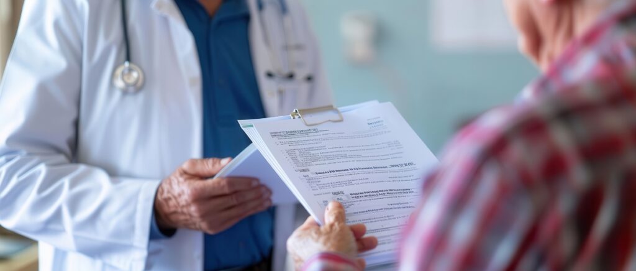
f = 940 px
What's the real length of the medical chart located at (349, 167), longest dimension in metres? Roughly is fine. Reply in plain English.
around 0.3 m
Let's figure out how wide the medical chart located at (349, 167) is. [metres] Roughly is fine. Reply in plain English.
About 0.2 m.
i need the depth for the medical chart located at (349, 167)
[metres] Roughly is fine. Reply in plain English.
Somewhere near 1.3 m.
